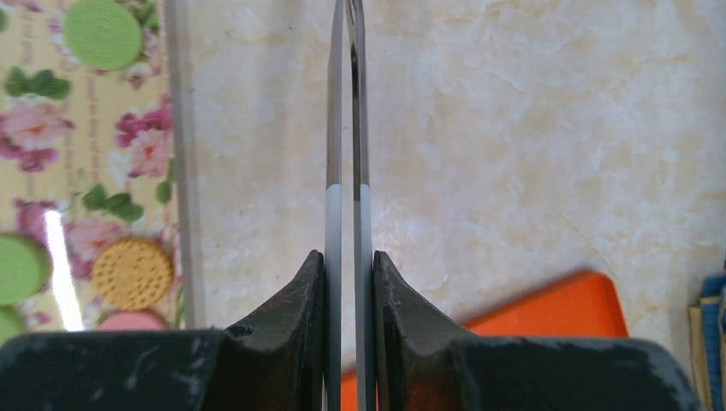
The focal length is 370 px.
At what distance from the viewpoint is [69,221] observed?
24.4 centimetres

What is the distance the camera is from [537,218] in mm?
311

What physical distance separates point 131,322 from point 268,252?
0.102 m

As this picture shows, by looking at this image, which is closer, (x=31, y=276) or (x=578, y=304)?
(x=31, y=276)

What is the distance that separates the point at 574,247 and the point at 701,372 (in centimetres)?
18.2

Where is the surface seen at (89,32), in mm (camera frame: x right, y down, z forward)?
(-176, -113, 235)

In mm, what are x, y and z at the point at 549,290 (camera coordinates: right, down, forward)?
(157, 70, 312)

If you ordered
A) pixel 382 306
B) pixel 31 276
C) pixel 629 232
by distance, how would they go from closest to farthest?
pixel 382 306 < pixel 31 276 < pixel 629 232

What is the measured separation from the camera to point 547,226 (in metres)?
0.314

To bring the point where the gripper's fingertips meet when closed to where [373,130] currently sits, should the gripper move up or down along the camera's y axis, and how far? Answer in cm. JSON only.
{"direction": "up", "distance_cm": 7.9}

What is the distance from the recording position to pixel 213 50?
0.256 meters

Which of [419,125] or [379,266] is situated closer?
[379,266]

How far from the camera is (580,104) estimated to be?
1.022 feet

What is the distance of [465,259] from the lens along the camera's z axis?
0.302 meters

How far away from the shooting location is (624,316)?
1.098 feet

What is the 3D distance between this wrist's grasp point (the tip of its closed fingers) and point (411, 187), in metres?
0.151

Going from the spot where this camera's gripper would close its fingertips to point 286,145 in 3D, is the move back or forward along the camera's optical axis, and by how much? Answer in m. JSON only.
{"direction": "forward", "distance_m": 0.121}

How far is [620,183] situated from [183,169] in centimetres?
35.9

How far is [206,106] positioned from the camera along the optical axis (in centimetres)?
25.8

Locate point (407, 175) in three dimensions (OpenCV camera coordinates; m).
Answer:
(0.035, -0.026, 0.288)

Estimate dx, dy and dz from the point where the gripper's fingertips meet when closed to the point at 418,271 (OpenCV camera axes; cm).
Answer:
(4.8, 3.0, 14.6)

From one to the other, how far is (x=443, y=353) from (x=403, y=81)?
0.886 feet

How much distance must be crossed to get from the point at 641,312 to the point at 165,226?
0.411 m

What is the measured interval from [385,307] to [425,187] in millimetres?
210

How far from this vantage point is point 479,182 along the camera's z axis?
0.983 feet

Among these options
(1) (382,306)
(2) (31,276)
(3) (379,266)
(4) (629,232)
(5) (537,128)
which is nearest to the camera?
(1) (382,306)

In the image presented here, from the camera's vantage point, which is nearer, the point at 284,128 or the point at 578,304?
the point at 284,128
